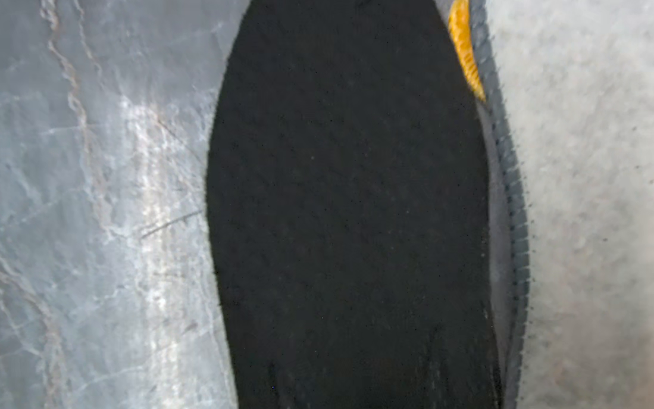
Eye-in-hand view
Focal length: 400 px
The spot at pixel [607, 289] vs the spot at pixel [51, 24]: is the first one farther from the camera?
No.
Please report how much more distance separates the camera from the spot at pixel [159, 101] than from the spot at pixel [512, 384].
Roughly 0.9 in.
How far back from the lens is the spot at pixel [190, 106]?
Roughly 5.2 in.
Depth estimate for the spot at pixel [45, 357], please.
Roughly 4.9 in.
Please determine how far apart the spot at pixel [159, 101] and the spot at pixel [87, 343] are.
Roughly 2.6 in.
